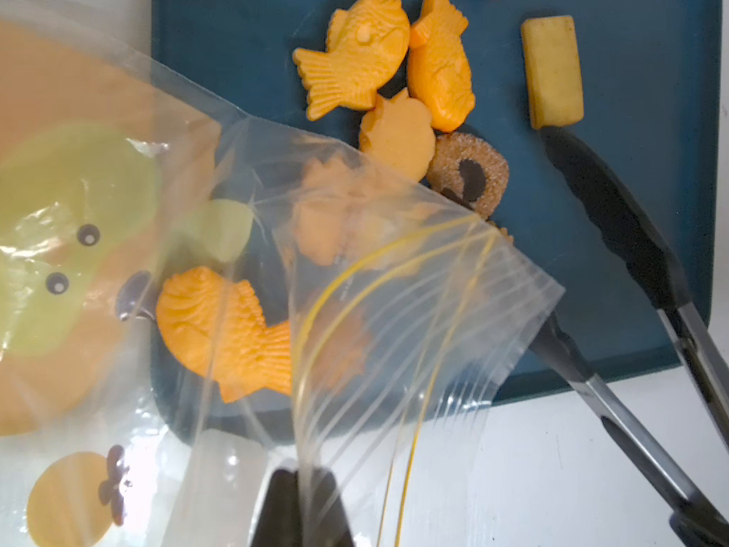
the point at (0,377) observed depth - 15 centimeters
camera proximity the point at (245,392) vs the point at (627,43) - the point at (245,392)
deeper of the point at (514,60) and the point at (192,309) - the point at (514,60)
the point at (672,145) depth value - 34 centimeters
depth at the point at (467,124) - 25 centimeters
the point at (192,309) to the point at (514,60) dist - 21 centimeters
